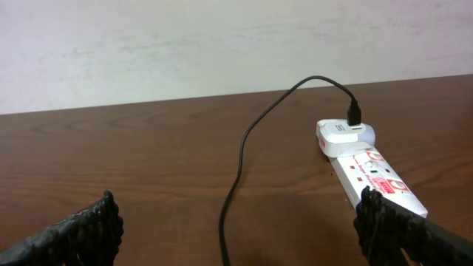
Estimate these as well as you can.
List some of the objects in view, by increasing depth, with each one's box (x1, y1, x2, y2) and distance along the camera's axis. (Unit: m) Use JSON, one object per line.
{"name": "white power strip", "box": [329, 148, 428, 218], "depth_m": 0.305}
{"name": "black usb cable", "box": [218, 75, 361, 266], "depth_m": 0.321}

